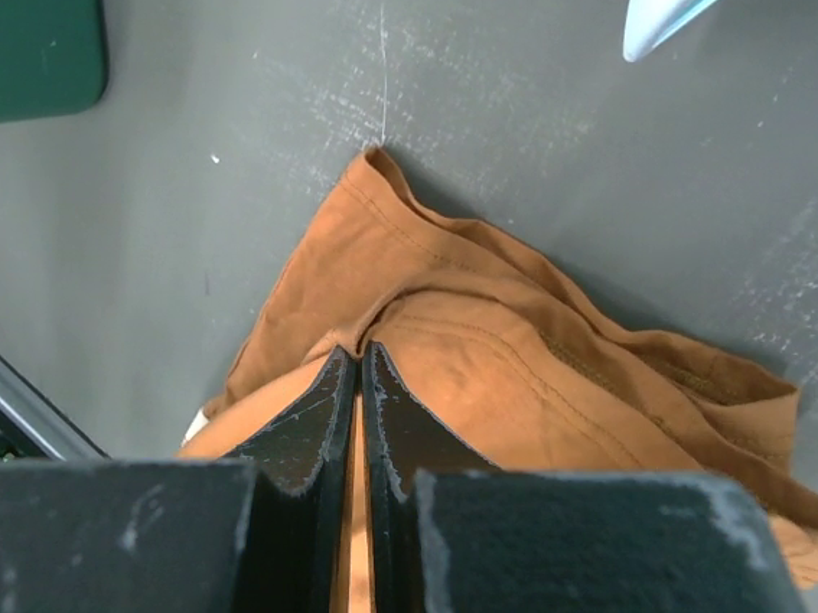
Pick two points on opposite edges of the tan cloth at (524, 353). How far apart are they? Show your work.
Actual size ≈ 19.0 cm
Endpoints: (268, 300), (795, 409)
Apparent size = sqrt((795 - 268)^2 + (409 - 300)^2) = 538 px
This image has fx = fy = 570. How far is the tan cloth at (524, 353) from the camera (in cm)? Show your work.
Depth = focal length * actual size / apparent size = 570 * 19.0 / 538 = 20.1 cm
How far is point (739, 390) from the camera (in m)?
0.170
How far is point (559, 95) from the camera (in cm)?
17.3
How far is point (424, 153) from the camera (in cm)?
19.9
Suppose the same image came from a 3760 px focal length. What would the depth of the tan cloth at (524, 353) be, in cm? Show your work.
Depth = focal length * actual size / apparent size = 3760 * 19.0 / 538 = 132.8 cm
